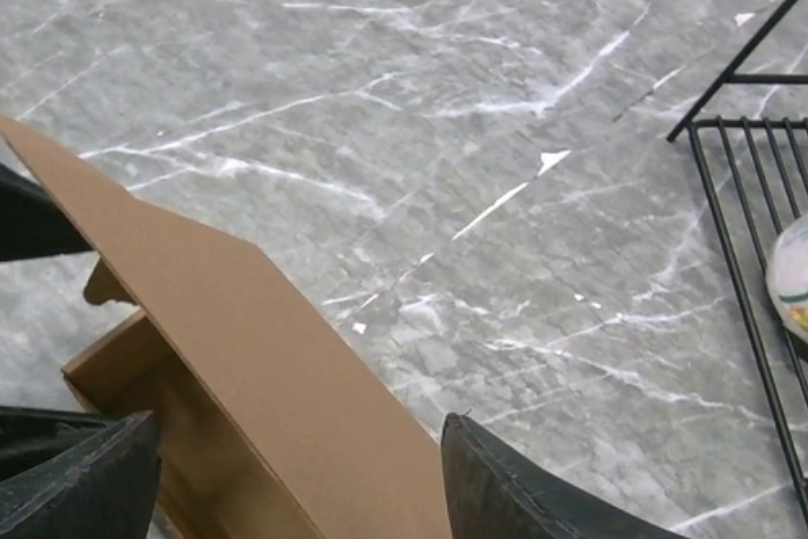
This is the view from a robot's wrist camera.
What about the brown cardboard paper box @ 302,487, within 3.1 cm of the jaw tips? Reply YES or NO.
YES
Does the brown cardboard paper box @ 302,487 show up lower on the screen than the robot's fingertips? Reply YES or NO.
YES
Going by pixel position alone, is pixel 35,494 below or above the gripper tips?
below
